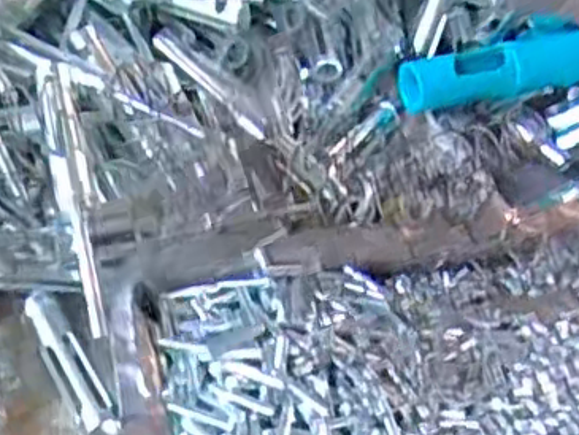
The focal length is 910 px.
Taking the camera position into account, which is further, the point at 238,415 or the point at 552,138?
the point at 552,138

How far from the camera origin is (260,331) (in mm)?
378

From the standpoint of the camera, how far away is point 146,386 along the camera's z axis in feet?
1.19

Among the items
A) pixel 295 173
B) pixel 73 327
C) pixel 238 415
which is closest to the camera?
pixel 238 415

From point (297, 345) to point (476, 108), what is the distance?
0.24 meters

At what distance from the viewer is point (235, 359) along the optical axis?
0.37m

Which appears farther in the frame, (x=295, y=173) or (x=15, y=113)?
(x=295, y=173)

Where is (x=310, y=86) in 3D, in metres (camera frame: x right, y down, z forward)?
(0.012, -0.079, 0.552)

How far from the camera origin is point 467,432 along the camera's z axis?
0.37 m

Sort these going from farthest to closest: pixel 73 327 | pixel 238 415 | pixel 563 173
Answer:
pixel 563 173 → pixel 73 327 → pixel 238 415

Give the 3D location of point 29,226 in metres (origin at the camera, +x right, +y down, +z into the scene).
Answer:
(-0.118, 0.004, 0.411)

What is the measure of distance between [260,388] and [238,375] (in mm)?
11

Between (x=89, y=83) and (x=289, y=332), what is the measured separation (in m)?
0.16

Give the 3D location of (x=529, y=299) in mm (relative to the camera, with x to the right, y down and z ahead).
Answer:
(114, 39, 433)

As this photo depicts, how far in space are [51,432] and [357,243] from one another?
166mm

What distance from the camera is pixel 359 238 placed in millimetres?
442

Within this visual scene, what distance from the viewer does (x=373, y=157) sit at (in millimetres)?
511

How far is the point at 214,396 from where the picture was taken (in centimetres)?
35.8

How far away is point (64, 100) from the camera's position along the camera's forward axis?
42.2 centimetres

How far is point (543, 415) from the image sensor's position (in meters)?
0.38

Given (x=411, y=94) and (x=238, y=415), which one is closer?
(x=238, y=415)

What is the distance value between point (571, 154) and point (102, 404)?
12.42 inches

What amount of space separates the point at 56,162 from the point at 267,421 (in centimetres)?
15.1
